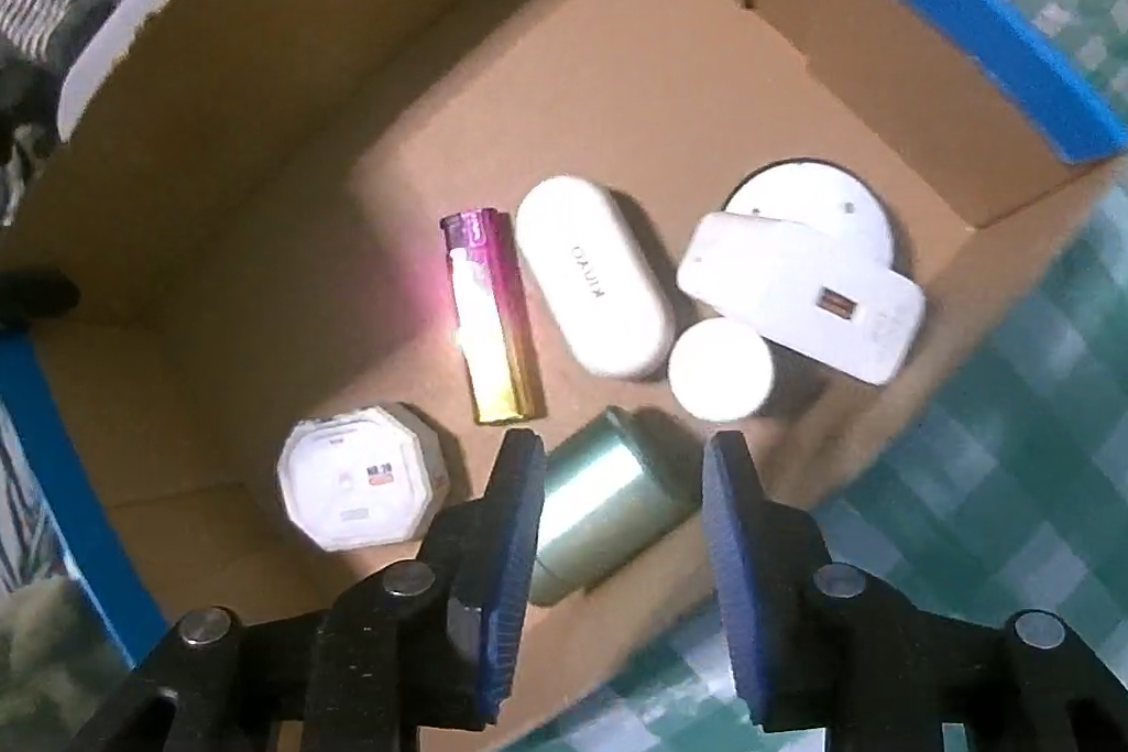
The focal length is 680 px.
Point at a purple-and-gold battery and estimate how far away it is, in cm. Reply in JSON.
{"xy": [481, 242], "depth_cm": 24.0}
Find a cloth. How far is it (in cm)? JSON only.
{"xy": [1098, 471], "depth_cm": 21.2}
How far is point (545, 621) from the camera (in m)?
0.21
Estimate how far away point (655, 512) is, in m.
0.20
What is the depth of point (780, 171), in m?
0.21
